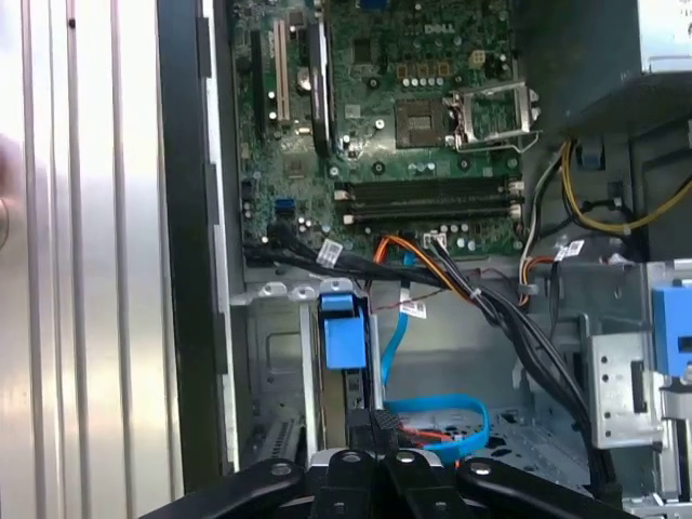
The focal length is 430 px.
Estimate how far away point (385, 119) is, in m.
0.376
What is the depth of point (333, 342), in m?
0.234
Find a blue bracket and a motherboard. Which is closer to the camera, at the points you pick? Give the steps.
Blue bracket: pixel (342, 316), depth ≈ 23.8 cm
Motherboard: pixel (383, 108), depth ≈ 37.6 cm
Comparison: 23.8 < 37.6
Closer to the camera: blue bracket
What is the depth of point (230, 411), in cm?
22.3
